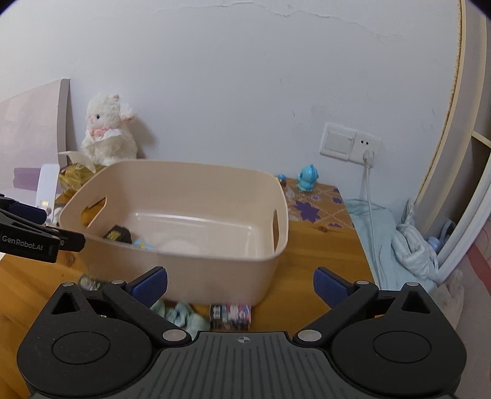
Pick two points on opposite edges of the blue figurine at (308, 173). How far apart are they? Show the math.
Actual span ≈ 7.5 cm
Endpoints: (302, 191), (312, 164)
Span in pixels = √((312 − 302)² + (191 − 164)²) = 29 px
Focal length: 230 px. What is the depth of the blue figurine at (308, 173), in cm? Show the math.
Distance = focal length × actual span / span in pixels = 230 × 7.5 / 29 = 59.5 cm
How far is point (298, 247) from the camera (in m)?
0.416
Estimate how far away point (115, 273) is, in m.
0.253
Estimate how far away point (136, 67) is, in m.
0.470
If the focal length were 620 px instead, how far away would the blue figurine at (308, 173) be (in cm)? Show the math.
Distance = focal length × actual span / span in pixels = 620 × 7.5 / 29 = 160.3 cm
